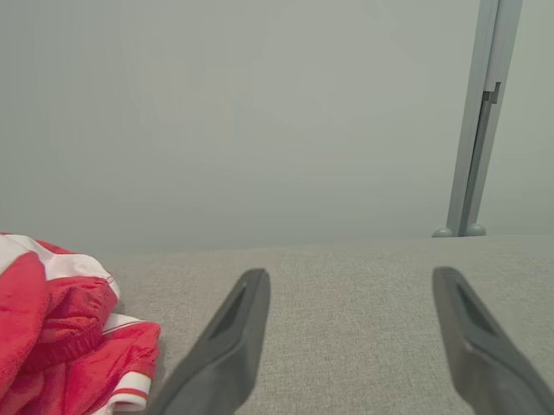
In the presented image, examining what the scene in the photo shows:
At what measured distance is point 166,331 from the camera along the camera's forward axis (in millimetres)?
321

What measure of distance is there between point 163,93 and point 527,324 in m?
0.58

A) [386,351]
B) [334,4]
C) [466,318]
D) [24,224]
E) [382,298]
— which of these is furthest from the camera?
[24,224]

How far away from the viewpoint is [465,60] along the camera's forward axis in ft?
2.08

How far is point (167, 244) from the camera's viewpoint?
75.3 cm

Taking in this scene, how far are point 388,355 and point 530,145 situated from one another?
0.61 meters

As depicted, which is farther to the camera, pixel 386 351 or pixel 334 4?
pixel 334 4

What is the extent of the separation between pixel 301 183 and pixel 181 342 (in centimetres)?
44.5

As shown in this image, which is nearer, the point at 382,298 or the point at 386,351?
the point at 386,351

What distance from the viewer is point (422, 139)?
682 millimetres

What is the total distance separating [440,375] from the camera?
247 millimetres

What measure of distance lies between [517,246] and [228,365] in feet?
1.42

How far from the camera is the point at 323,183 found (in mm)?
714

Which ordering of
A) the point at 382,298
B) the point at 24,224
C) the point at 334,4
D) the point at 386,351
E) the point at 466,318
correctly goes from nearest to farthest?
the point at 466,318, the point at 386,351, the point at 382,298, the point at 334,4, the point at 24,224

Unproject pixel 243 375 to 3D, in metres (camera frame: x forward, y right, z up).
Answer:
(0.081, -0.007, -0.033)

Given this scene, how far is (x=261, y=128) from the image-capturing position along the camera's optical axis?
2.242 feet

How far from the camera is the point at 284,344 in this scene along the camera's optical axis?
29.2 cm

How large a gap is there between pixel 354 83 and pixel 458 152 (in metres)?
0.22

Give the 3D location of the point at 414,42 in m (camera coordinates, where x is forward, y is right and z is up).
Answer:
(0.628, 0.209, 0.254)

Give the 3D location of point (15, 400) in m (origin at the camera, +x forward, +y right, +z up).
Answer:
(0.212, -0.125, -0.093)

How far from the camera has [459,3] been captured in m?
0.61

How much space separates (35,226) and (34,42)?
0.28m

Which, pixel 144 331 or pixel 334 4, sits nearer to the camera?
pixel 144 331
